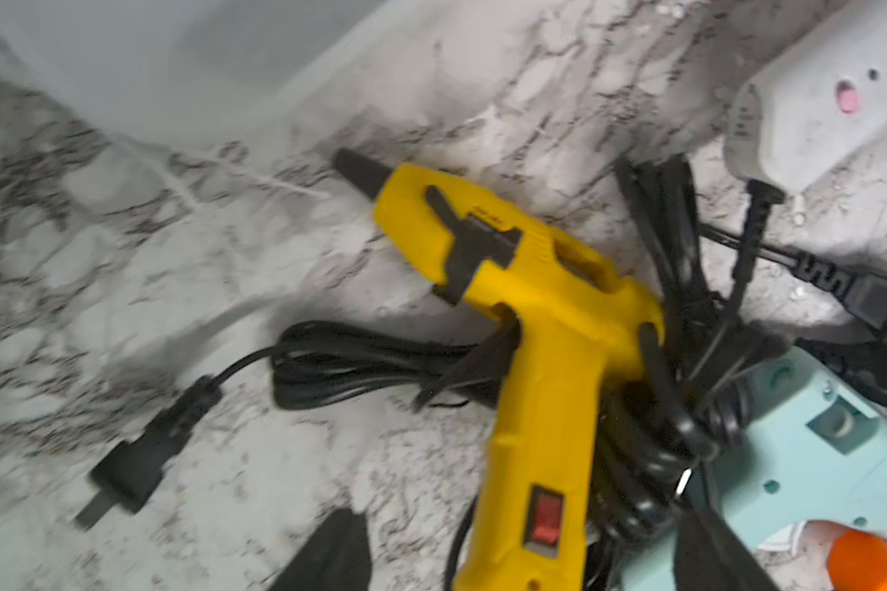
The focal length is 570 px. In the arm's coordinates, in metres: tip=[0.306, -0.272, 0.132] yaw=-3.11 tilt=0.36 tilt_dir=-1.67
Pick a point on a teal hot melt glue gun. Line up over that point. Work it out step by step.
Teal hot melt glue gun: at (822, 459)
Spot straight below the gripper: (497, 351)
Error right in the image ≈ 0.111 m
Error up in the image ≈ -0.040 m
Image right, in the arm's axes = (cos(yaw), sin(yaw)) = (cos(-3.11), sin(-3.11)) = (-1.000, -0.032)
Image up, in the arm's axes = (-sin(yaw), cos(yaw)) = (0.032, -1.000)
Move = error right × image right + error up × image up = 0.111 × (-1.000, -0.032) + (-0.040) × (0.032, -1.000) = (-0.112, 0.036) m
New position = tip + move = (0.306, -0.272) + (-0.112, 0.036) = (0.194, -0.236) m
Length of the move = √((-0.112)² + 0.036²) = 0.118 m
Lined up before the move (within 0.02 m)? 0.118 ≥ 0.02, so no
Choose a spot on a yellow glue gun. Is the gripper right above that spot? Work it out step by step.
Yellow glue gun: at (495, 258)
Spot straight below the gripper: (497, 351)
Error right in the image ≈ 0.000 m
Error up in the image ≈ 0.028 m
Image right, in the arm's axes = (cos(yaw), sin(yaw)) = (cos(-3.11), sin(-3.11)) = (-1.000, -0.032)
Image up, in the arm's axes = (-sin(yaw), cos(yaw)) = (0.032, -1.000)
Move = error right × image right + error up × image up = 0.000 × (-1.000, -0.032) + 0.028 × (0.032, -1.000) = (0.001, -0.028) m
New position = tip + move = (0.306, -0.272) + (0.001, -0.028) = (0.307, -0.300) m
Length of the move = √(0.001² + (-0.028)²) = 0.028 m
Lined up (within 0.02 m)? 0.028 ≥ 0.02, so no
